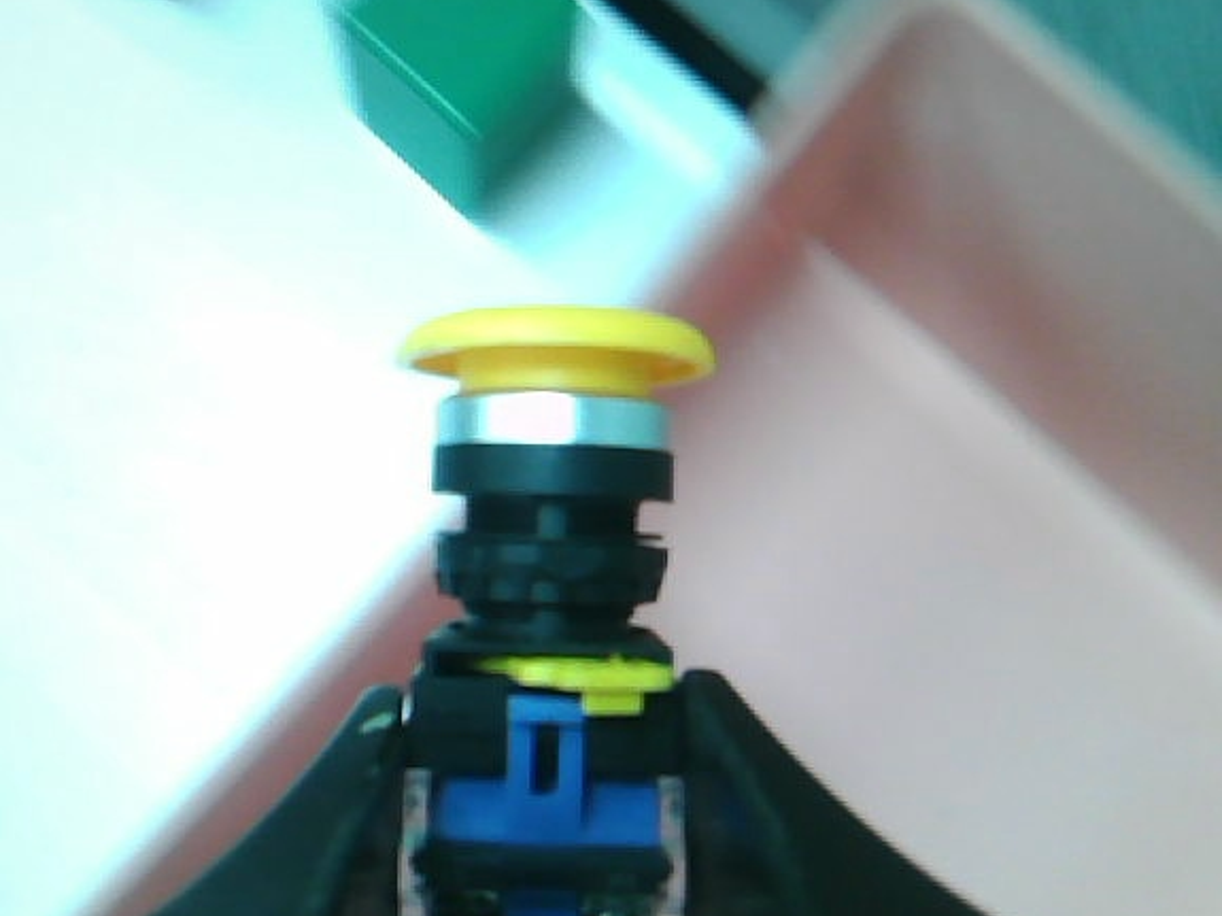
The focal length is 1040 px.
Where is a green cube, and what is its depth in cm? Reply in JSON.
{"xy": [460, 73], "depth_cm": 27.3}
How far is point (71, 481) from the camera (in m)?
0.284
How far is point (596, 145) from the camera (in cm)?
31.5
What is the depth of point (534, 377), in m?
0.104
